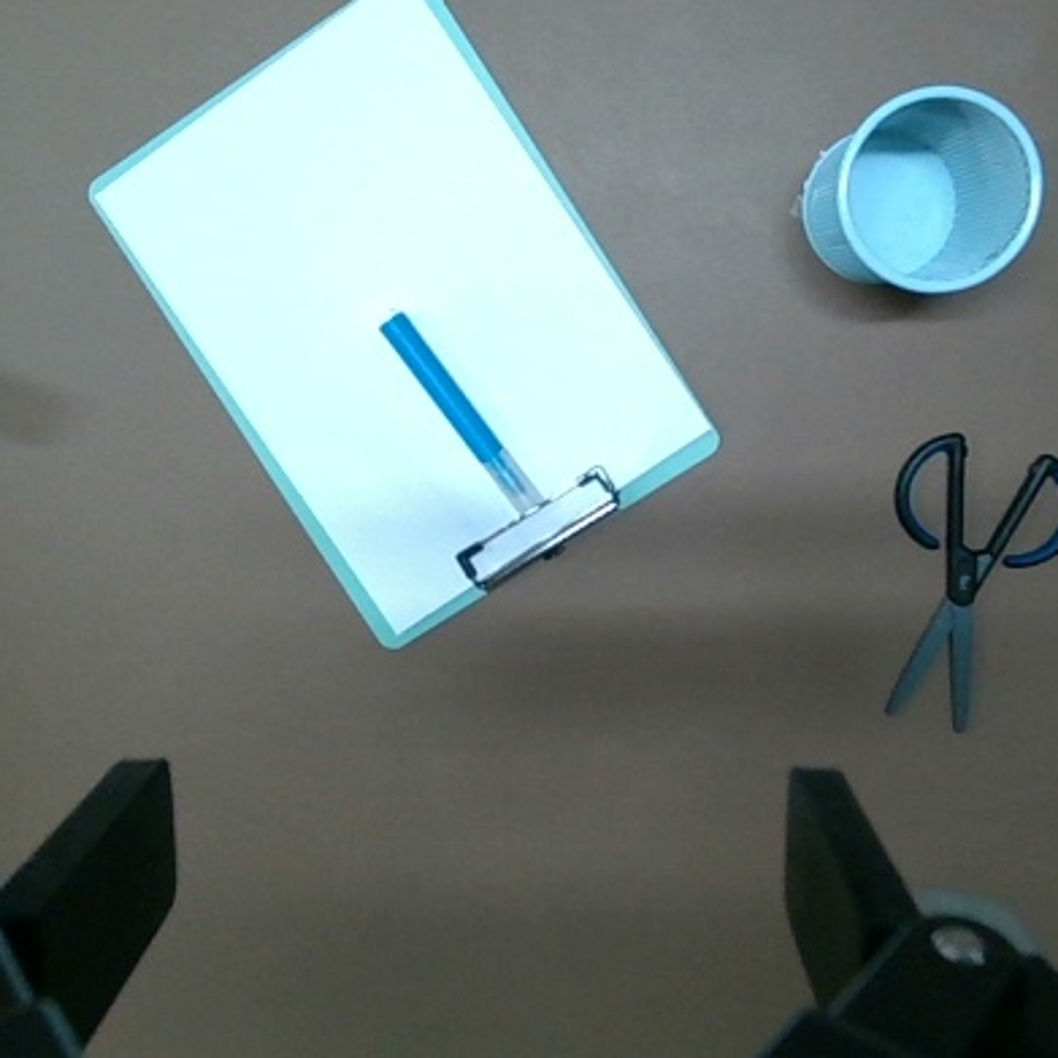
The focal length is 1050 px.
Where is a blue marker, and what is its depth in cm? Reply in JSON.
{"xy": [458, 409], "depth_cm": 56.3}
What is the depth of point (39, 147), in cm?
57.8
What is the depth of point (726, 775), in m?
0.585
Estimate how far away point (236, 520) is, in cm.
59.0
